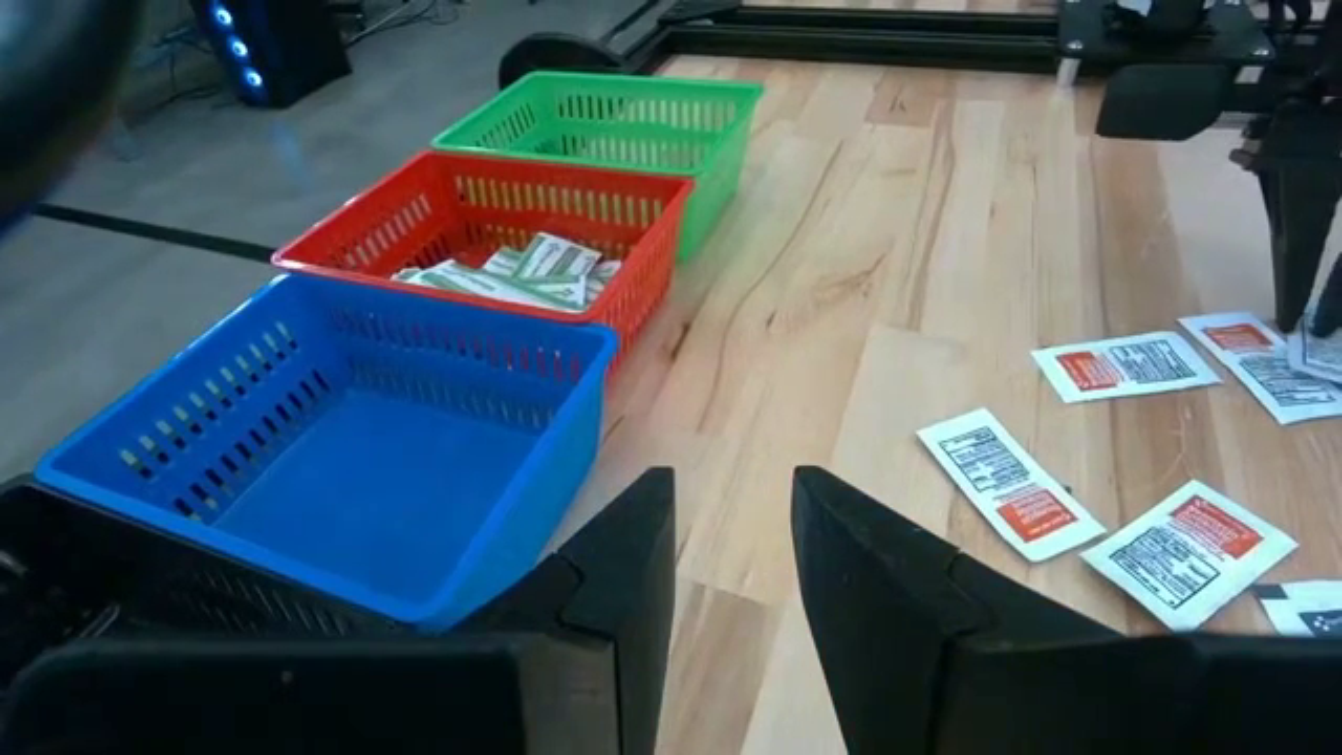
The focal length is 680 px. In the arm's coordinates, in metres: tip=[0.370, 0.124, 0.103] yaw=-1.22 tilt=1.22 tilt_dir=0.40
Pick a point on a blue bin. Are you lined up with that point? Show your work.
Blue bin: pixel (336, 454)
Where the gripper would land, going straight down: below the image
Offset right in the image ≈ -0.161 m
Offset up in the image ≈ 0.118 m
Image right, in the arm's axes = (cos(yaw), sin(yaw)) = (cos(-1.22), sin(-1.22)) = (0.344, -0.939)
Image up, in the arm's axes = (-sin(yaw), cos(yaw)) = (0.939, 0.344)
Move = offset right × image right + offset up × image up = -0.161 × (0.344, -0.939) + 0.118 × (0.939, 0.344) = (0.055, 0.192) m
New position = tip + move = (0.370, 0.124) + (0.055, 0.192) = (0.425, 0.316) m
Length of the move = √(0.055² + 0.192²) = 0.200 m
Lined up (within 0.02 m)? 0.200 ≥ 0.02, so no
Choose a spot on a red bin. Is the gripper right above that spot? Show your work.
Red bin: pixel (493, 248)
Where the gripper would land, going straight down: below the image
Offset right in the image ≈ -0.122 m
Offset up in the image ≈ 0.258 m
Image right, in the arm's axes = (cos(yaw), sin(yaw)) = (cos(-1.22), sin(-1.22)) = (0.344, -0.939)
Image up, in the arm's axes = (-sin(yaw), cos(yaw)) = (0.939, 0.344)
Move = offset right × image right + offset up × image up = -0.122 × (0.344, -0.939) + 0.258 × (0.939, 0.344) = (0.200, 0.203) m
New position = tip + move = (0.370, 0.124) + (0.200, 0.203) = (0.570, 0.327) m
Length of the move = √(0.200² + 0.203²) = 0.285 m
Lined up (within 0.02 m)? 0.285 ≥ 0.02, so no
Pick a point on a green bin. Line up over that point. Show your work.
Green bin: pixel (609, 126)
Where the gripper would land, going straight down: below the image
Offset right in the image ≈ -0.061 m
Offset up in the image ≈ 0.355 m
Image right, in the arm's axes = (cos(yaw), sin(yaw)) = (cos(-1.22), sin(-1.22)) = (0.344, -0.939)
Image up, in the arm's axes = (-sin(yaw), cos(yaw)) = (0.939, 0.344)
Move = offset right × image right + offset up × image up = -0.061 × (0.344, -0.939) + 0.355 × (0.939, 0.344) = (0.312, 0.179) m
New position = tip + move = (0.370, 0.124) + (0.312, 0.179) = (0.682, 0.303) m
Length of the move = √(0.312² + 0.179²) = 0.360 m
Already lined up (within 0.02 m)? 0.360 ≥ 0.02, so no
